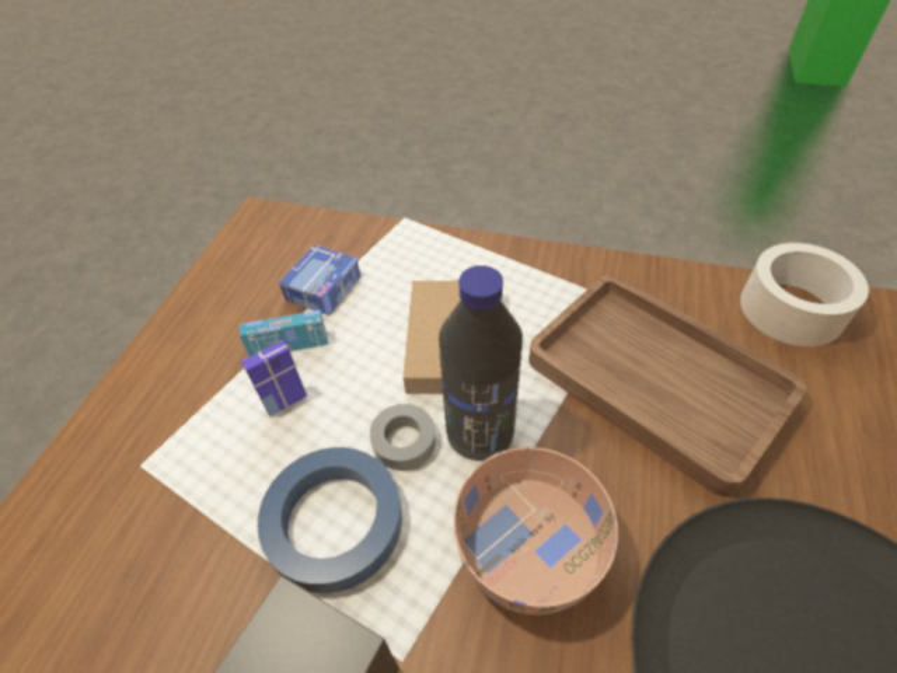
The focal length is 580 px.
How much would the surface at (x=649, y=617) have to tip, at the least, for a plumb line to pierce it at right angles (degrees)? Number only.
22
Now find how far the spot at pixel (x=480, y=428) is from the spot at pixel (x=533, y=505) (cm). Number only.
7.7
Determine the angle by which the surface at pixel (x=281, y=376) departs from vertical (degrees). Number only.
0
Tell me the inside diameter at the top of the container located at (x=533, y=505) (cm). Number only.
11.6
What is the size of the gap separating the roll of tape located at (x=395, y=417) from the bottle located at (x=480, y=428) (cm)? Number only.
1.0
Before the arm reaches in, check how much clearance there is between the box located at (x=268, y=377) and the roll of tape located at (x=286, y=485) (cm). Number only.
7.0
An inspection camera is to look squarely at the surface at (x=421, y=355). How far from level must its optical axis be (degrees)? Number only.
90
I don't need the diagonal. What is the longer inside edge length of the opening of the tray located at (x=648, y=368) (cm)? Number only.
20.1
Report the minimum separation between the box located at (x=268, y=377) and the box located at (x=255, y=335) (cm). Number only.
4.9
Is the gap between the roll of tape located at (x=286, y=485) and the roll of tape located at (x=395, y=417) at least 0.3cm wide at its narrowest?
Yes.
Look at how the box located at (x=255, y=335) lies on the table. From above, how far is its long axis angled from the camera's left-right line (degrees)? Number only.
12
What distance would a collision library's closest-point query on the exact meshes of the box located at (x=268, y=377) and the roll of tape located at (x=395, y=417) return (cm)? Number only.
8.0
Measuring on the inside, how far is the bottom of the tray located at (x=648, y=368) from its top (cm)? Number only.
1.7
